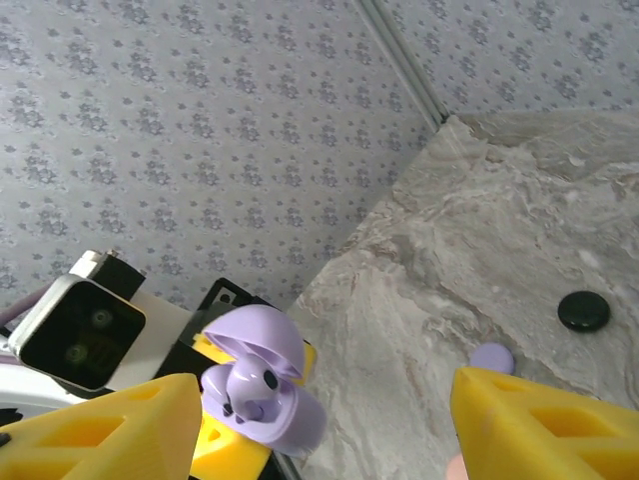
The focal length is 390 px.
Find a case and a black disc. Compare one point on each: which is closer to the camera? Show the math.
Case: pixel (291, 414), depth ≈ 11.5 cm
Black disc: pixel (584, 311), depth ≈ 41.7 cm
Compare the depths: 11.5 < 41.7
Answer: case
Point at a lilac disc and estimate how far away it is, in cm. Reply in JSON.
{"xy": [491, 356], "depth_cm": 45.2}
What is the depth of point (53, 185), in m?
0.625
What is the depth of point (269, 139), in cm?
76.8
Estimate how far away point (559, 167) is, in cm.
58.5
